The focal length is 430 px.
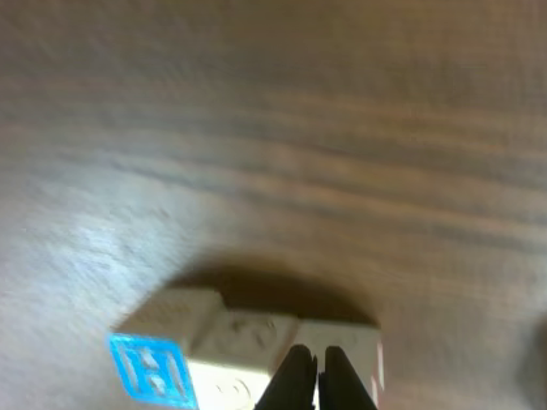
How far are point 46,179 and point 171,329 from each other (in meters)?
0.081

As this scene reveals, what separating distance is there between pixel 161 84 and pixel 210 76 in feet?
0.060

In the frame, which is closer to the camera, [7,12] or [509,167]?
[509,167]

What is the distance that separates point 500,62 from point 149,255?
139mm

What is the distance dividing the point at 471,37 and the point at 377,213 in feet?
0.182

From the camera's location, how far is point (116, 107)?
0.150m

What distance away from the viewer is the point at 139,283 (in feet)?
0.595

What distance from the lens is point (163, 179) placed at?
0.507 ft

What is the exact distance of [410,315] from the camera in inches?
5.50

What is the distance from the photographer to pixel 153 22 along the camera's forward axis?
0.434 feet

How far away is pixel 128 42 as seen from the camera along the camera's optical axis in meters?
0.138

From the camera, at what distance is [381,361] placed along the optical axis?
0.496 ft

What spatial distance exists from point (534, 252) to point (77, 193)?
16.3 cm

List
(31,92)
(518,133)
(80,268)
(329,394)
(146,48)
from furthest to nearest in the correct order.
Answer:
(80,268), (31,92), (146,48), (518,133), (329,394)

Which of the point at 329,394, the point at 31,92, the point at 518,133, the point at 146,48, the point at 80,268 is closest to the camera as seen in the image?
the point at 329,394

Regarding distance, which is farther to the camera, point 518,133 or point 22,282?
point 22,282

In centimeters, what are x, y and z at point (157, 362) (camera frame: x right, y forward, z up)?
(-3.9, 14.6, -5.3)

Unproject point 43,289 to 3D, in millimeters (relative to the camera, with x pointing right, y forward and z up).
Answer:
(-105, 205, -39)

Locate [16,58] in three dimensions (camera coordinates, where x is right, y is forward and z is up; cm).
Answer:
(-8.9, 15.7, 5.1)

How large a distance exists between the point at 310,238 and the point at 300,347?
5.7 cm

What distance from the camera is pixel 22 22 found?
15.0 centimetres

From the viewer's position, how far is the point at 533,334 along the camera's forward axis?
126 mm

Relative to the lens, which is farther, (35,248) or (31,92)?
(35,248)
